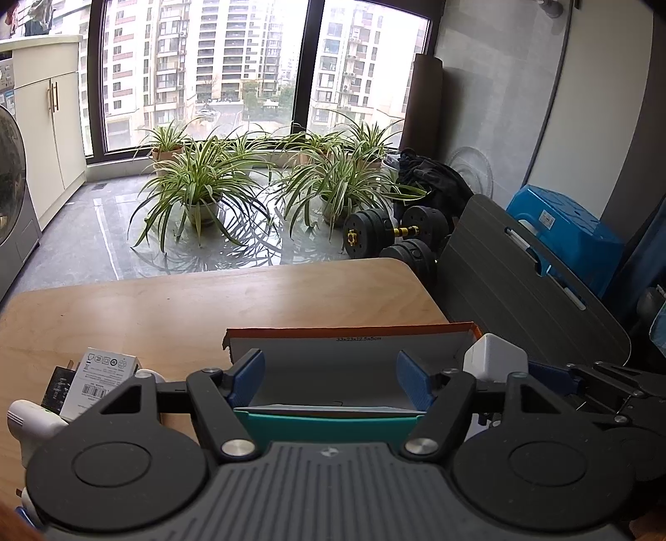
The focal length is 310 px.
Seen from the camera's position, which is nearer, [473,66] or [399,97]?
[473,66]

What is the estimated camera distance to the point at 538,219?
0.60 m

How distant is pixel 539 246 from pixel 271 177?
105.6cm

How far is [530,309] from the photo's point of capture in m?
0.59

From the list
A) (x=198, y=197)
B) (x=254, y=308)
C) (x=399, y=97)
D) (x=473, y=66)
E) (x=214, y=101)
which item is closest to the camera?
(x=254, y=308)

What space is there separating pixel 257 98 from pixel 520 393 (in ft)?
5.75

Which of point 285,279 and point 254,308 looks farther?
point 285,279

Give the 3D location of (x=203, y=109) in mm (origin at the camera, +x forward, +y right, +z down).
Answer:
(1361, -689, -939)

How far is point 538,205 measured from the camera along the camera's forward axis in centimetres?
60.1

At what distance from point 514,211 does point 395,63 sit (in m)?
1.32

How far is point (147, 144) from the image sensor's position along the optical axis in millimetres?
1353

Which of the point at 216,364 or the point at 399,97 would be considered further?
the point at 399,97

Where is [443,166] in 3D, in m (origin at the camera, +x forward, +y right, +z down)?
(1.204, 0.473, -0.510)

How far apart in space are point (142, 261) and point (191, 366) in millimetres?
852

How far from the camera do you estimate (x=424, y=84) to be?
1.26 meters

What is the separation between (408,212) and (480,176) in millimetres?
458

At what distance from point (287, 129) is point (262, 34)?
0.58 m

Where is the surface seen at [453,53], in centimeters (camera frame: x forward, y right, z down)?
(121.5, 64.1, -123.0)

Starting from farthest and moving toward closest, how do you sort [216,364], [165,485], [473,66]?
[473,66] → [216,364] → [165,485]

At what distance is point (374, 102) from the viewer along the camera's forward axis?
61.36 inches

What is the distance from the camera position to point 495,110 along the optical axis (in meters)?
1.07

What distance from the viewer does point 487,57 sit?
1016 millimetres

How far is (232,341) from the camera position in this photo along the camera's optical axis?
236mm
